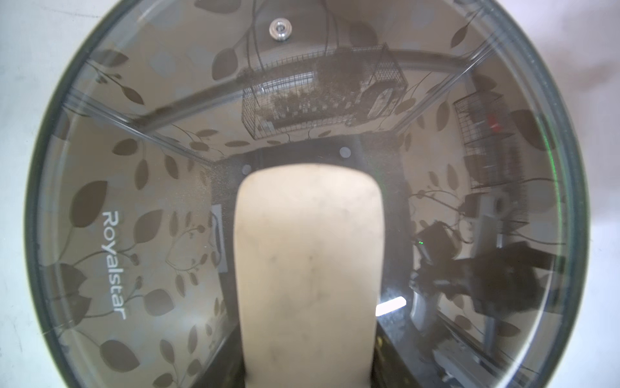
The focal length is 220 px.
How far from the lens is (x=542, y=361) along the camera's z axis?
11.1 cm

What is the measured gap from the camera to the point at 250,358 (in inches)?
2.65

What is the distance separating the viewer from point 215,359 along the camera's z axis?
0.219 ft

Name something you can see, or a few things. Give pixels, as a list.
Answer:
- glass (150, 201)

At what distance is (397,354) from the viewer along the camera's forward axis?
69 mm

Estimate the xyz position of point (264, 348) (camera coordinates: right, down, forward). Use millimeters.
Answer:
(-14, 44, 66)

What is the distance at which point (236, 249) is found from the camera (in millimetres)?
63

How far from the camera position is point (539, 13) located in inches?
8.62

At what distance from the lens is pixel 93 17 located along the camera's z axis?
209 millimetres

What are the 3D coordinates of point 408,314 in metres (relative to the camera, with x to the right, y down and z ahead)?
(0.077, 0.088, 0.167)

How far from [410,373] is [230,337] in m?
0.058

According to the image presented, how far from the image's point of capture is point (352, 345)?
66 millimetres

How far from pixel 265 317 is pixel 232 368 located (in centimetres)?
1.7

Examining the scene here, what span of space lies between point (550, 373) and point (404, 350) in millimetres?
71
